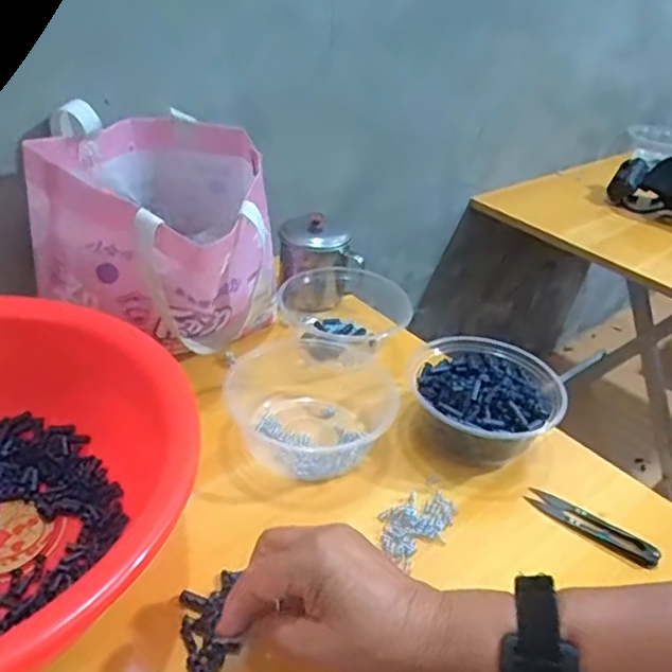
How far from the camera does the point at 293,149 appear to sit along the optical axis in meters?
0.737

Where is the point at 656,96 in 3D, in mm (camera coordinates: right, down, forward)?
(591, -440, 1171)

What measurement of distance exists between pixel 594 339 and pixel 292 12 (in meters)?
1.138

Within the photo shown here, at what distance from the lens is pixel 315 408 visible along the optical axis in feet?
1.915

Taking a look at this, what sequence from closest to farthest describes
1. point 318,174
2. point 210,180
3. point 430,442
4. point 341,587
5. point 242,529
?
1. point 341,587
2. point 242,529
3. point 430,442
4. point 210,180
5. point 318,174

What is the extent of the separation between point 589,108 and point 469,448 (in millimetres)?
829

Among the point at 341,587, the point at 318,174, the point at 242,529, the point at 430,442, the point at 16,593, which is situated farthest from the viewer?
the point at 318,174

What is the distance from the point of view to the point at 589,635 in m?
0.305

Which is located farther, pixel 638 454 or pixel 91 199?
pixel 638 454

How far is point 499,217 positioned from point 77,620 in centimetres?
82.9

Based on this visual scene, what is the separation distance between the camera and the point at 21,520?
45.3 centimetres

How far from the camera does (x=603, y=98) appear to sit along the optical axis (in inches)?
43.81

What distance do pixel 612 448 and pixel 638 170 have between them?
620 mm

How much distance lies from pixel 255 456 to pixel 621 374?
113.0 cm

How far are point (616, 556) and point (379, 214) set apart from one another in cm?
51.9

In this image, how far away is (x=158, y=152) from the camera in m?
0.635

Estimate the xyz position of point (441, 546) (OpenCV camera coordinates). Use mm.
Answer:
(79, 157, 473)

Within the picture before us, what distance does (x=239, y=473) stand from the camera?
1.679 feet

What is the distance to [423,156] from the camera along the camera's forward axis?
0.879m

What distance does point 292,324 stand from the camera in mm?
684

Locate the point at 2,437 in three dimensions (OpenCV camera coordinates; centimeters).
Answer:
(-26.1, 7.9, 49.8)

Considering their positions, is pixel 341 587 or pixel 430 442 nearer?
pixel 341 587
